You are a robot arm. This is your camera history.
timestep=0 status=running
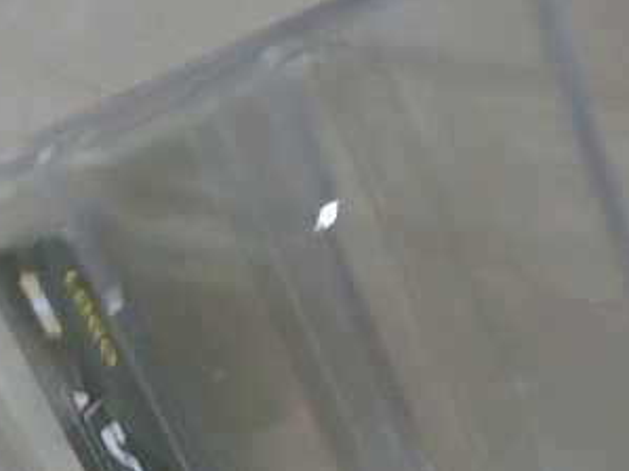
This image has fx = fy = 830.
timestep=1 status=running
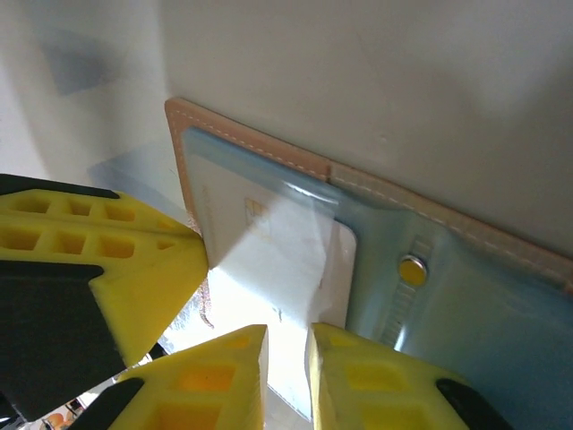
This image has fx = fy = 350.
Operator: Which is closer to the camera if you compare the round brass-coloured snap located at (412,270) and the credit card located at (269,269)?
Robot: The round brass-coloured snap.
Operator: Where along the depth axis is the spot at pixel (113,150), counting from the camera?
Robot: Roughly 15.5 cm.
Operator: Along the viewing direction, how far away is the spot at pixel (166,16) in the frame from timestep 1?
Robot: Roughly 8.8 cm.
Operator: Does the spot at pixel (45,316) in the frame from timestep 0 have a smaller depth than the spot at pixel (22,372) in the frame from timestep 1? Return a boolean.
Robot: False
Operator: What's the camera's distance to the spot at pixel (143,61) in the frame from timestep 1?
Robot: Roughly 10.4 cm.
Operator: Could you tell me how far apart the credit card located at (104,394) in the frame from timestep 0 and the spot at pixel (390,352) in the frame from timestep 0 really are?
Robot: Roughly 5.9 cm.
